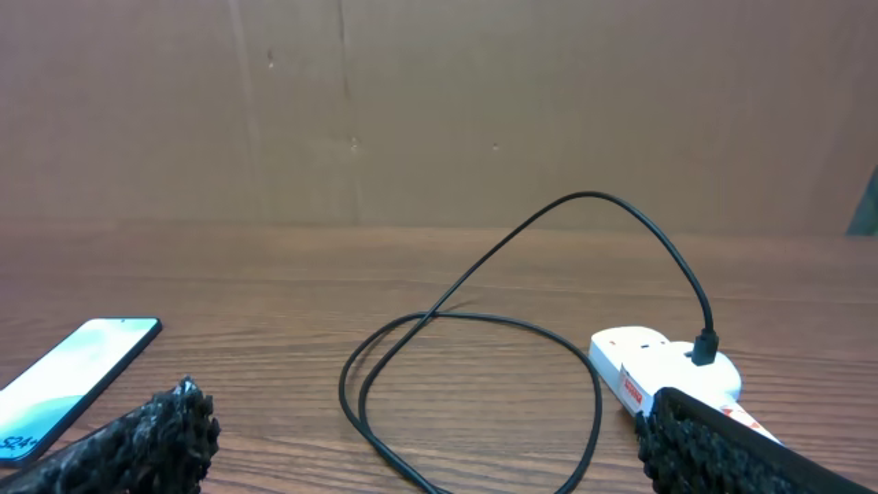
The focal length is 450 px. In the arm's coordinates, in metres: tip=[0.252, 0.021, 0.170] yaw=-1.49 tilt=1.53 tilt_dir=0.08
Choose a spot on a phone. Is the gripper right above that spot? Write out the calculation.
Phone: pixel (52, 391)
Where the gripper would land: below the picture
Error right in the picture ≈ -0.303 m
Error up in the picture ≈ 0.184 m
Picture right, in the arm's axes = (cos(yaw), sin(yaw)) = (cos(-1.49), sin(-1.49)) = (0.081, -0.997)
Picture up, in the arm's axes = (-sin(yaw), cos(yaw)) = (0.997, 0.081)
Move = error right × picture right + error up × picture up = -0.303 × (0.081, -0.997) + 0.184 × (0.997, 0.081) = (0.159, 0.317) m
Goal = tip + move = (0.252, 0.021) + (0.159, 0.317) = (0.411, 0.338) m
Length of the move = √(0.159² + 0.317²) = 0.355 m
Lined up (within 0.02 m)? 0.355 ≥ 0.02, so no
